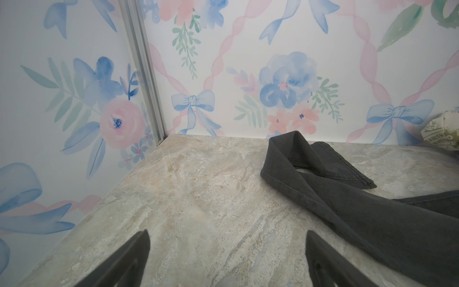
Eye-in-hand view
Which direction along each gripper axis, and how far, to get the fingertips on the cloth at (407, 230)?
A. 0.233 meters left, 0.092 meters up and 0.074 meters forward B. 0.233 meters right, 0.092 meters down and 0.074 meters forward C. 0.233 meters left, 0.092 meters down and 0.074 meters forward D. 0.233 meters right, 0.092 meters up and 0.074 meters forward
B.
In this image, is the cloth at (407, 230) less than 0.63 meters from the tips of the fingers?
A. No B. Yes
B.
